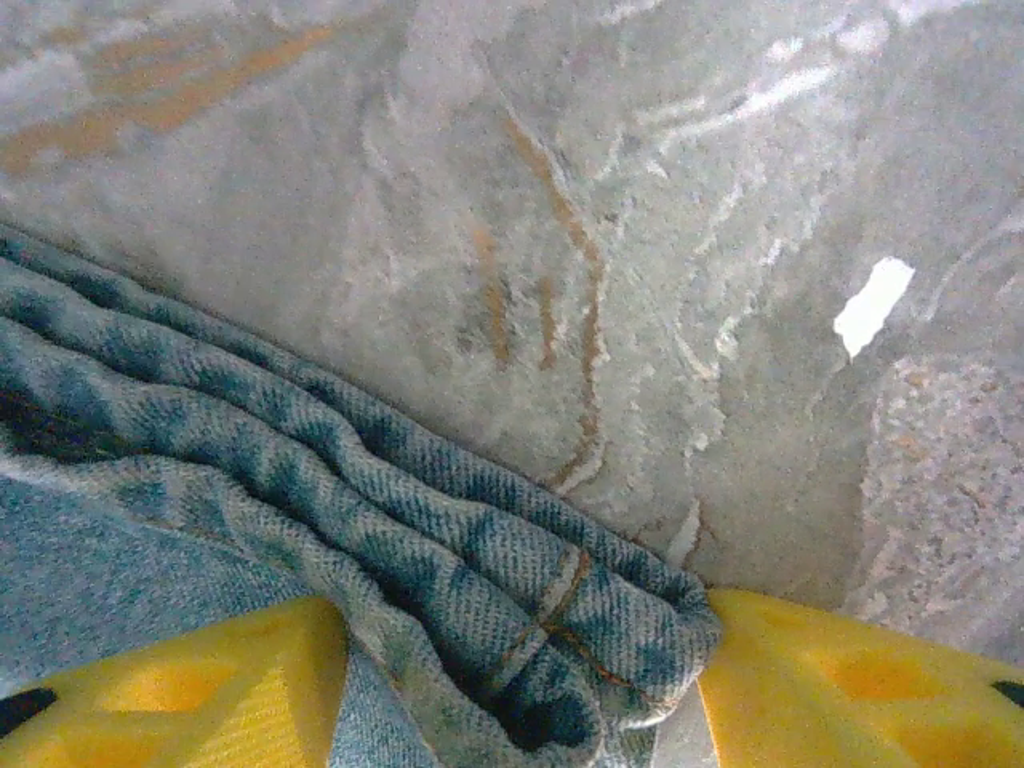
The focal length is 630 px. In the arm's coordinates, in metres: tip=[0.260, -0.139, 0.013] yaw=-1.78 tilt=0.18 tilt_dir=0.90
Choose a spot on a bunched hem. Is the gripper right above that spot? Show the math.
Bunched hem: at (480, 592)
Going straight down, the gripper lands at: (521, 621)
Gap right in the image ≈ -0.003 m
Gap up in the image ≈ 0.016 m
Image right, in the arm's axes = (cos(yaw), sin(yaw)) = (cos(-1.78), sin(-1.78)) = (-0.208, -0.978)
Image up, in the arm's axes = (-sin(yaw), cos(yaw)) = (0.978, -0.208)
Move = gap right · image right + gap up · image up = -0.003 · (-0.208, -0.978) + 0.016 · (0.978, -0.208) = (0.016, 0.000) m
New position = tip + move = (0.260, -0.139) + (0.016, 0.000) = (0.276, -0.139) m
Distance to move = √(0.016² + 0.000²) = 0.016 m
Lined up (within 0.02 m)? 0.016 < 0.02, so yes
